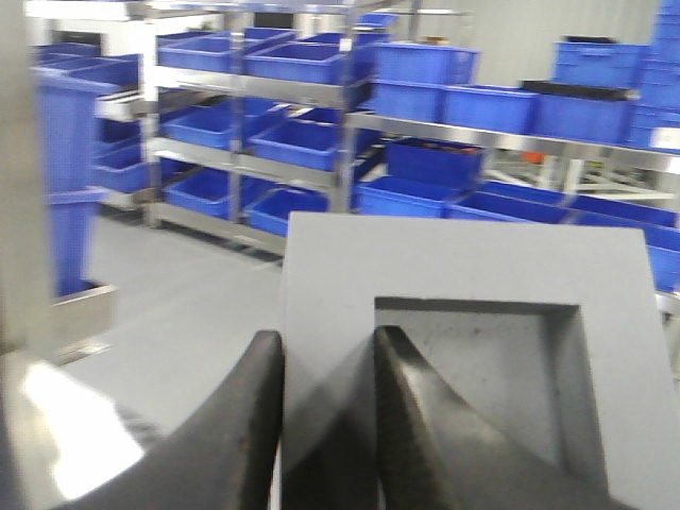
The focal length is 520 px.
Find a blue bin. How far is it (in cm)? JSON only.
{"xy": [494, 108], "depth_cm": 212.3}
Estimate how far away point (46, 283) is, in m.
0.652
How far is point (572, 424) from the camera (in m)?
0.122
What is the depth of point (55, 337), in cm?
68.2
